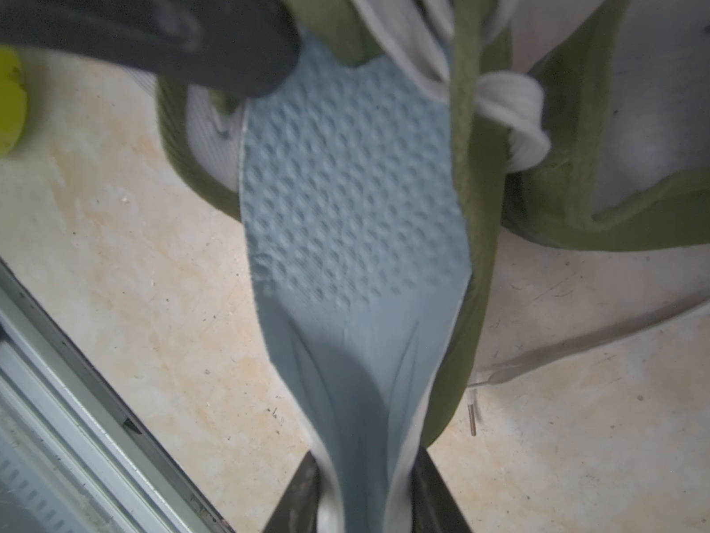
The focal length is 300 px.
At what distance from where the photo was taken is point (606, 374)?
6.00 inches

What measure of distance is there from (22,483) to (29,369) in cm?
10.5

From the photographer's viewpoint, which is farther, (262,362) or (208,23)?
(262,362)

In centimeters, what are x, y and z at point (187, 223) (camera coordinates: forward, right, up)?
(19.0, -10.3, 2.4)

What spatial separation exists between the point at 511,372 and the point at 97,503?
1.112ft

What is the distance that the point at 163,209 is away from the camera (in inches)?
7.56

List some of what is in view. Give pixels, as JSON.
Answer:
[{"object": "pale blue dimpled foam insole", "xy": [352, 207]}, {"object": "olive-green canvas lace-up shoe", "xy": [475, 222]}]

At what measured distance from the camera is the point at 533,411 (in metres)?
0.164

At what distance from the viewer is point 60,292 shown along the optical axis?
22.2 cm

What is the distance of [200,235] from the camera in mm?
190

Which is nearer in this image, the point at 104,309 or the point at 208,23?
the point at 208,23

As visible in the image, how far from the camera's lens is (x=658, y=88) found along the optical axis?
124 mm

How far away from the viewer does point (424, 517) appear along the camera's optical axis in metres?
0.065

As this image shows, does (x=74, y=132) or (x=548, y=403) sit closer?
(x=548, y=403)

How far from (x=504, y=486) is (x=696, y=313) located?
0.135 m

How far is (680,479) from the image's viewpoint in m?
0.153

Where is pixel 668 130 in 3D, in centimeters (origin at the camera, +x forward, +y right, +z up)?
(12.6, 13.6, 5.5)

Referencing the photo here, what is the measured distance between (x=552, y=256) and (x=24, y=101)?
311 millimetres
